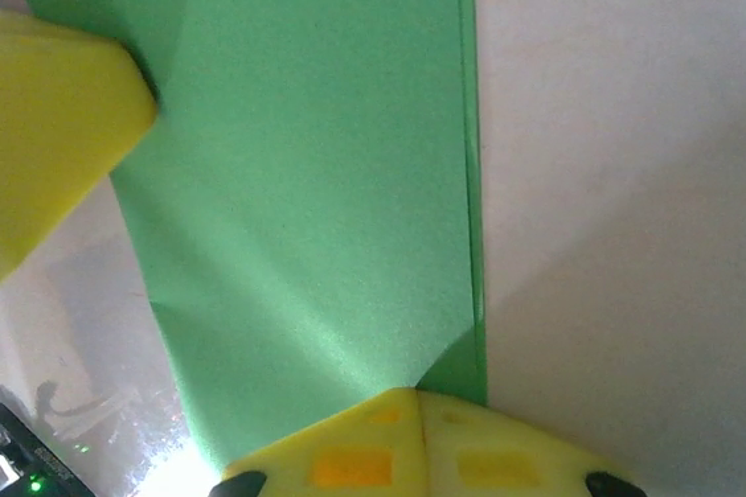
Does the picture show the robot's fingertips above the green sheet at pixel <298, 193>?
No.

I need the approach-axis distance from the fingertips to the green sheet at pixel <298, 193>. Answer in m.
Close to 0.006 m.

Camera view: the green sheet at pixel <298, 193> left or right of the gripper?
It's left for the green sheet at pixel <298, 193>.

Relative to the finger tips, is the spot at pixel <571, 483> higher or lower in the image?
The spot at pixel <571, 483> is lower in the image.

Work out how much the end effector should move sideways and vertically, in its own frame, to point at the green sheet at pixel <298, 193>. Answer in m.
Go 0.021 m left and 0.040 m up.

